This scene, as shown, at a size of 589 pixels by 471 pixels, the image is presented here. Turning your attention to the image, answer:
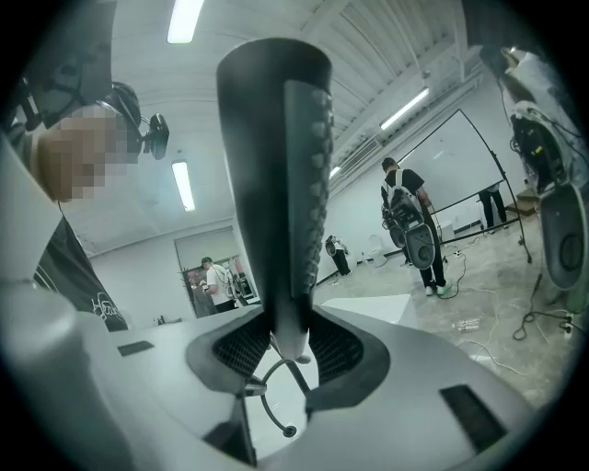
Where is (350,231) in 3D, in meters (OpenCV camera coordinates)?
(1.840, -0.198, 4.249)

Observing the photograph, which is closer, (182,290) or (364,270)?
(182,290)

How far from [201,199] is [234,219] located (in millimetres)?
1376

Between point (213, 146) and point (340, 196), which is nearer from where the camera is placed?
point (213, 146)

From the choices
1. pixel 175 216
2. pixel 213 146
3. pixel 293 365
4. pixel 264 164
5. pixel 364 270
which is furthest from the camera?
pixel 364 270

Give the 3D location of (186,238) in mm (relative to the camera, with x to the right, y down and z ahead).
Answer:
(-2543, 27, 2862)

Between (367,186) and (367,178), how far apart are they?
0.663 feet

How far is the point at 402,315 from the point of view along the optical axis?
53.7 cm

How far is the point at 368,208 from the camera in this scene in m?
3.582

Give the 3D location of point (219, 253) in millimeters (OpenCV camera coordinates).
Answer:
(-1811, 394, 3210)

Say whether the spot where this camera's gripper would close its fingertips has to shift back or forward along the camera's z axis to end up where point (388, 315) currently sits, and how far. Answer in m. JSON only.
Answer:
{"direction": "forward", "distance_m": 0.516}

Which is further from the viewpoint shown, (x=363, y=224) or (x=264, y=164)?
(x=363, y=224)

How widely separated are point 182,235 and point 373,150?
15.968 feet

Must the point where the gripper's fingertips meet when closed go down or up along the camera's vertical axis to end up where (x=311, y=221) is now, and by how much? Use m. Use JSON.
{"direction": "up", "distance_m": 0.060}

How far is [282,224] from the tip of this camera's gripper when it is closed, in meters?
0.079

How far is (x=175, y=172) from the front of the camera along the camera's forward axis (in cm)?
126.0

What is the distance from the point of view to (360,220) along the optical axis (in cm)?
388.4

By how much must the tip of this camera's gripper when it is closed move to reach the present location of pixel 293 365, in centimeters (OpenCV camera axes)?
(0.9, 27.8, 17.6)

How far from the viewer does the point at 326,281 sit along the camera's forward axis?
4.147 m

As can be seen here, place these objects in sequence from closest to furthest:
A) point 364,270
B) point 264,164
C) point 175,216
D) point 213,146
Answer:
point 264,164 < point 213,146 < point 175,216 < point 364,270

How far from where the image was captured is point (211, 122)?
1207 mm

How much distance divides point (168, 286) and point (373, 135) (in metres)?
5.398

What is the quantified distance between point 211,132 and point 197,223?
2.359 m

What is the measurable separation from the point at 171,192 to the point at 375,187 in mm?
4495

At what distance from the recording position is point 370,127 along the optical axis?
85.79 inches

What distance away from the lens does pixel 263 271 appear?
0.206ft

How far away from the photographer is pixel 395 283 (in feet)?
6.233
